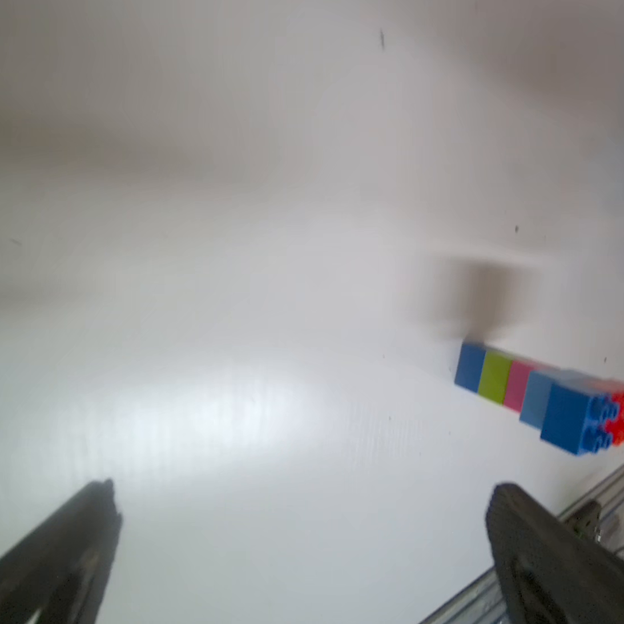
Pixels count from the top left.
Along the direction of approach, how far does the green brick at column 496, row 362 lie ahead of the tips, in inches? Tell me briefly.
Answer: Close to 6 inches.
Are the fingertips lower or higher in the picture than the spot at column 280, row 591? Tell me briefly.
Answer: The fingertips are higher in the picture.
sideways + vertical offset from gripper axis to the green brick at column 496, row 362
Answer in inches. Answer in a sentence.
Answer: It's 5 inches right and 3 inches down.
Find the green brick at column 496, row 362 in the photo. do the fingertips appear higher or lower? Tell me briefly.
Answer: The fingertips are lower in the photo.
